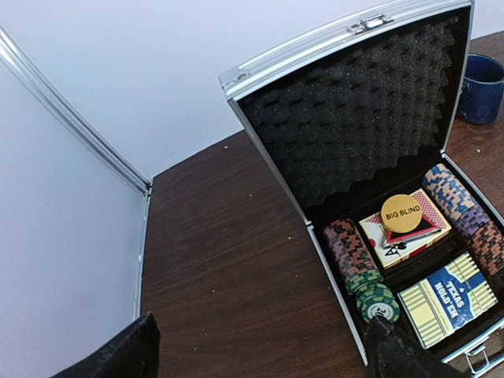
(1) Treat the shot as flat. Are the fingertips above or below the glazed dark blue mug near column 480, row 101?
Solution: below
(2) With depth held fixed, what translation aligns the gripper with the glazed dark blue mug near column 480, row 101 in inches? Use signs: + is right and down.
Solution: (12.5, -3.9)
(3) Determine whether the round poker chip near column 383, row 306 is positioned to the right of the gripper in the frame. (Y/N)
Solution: Y
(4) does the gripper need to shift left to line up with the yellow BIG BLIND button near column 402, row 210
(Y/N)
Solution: N
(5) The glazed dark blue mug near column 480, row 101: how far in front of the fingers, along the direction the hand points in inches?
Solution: 9.7
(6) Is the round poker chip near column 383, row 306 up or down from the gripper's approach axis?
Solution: down
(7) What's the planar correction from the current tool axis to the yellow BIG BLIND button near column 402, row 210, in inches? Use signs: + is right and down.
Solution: (6.1, 1.4)
